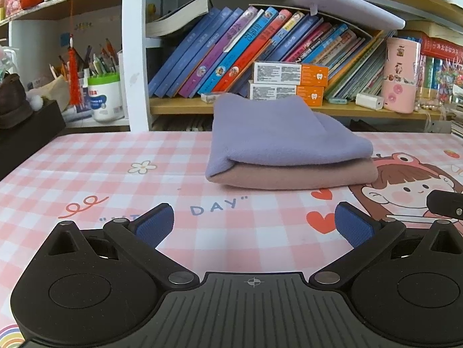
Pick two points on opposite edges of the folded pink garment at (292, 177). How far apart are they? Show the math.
Real size: about 2.7 cm
Edges: (292, 166), (293, 190)
Size in pixels = sqrt((293 - 292)^2 + (190 - 166)^2) = 24 px
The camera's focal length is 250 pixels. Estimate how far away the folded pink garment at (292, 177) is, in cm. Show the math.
Distance = focal length * real size / size in pixels = 250 * 2.7 / 24 = 28.1 cm
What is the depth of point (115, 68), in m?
0.531
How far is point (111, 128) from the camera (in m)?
0.483
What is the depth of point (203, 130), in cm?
50.2
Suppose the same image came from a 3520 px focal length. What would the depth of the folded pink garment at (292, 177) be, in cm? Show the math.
Distance = focal length * real size / size in pixels = 3520 * 2.7 / 24 = 396.0 cm
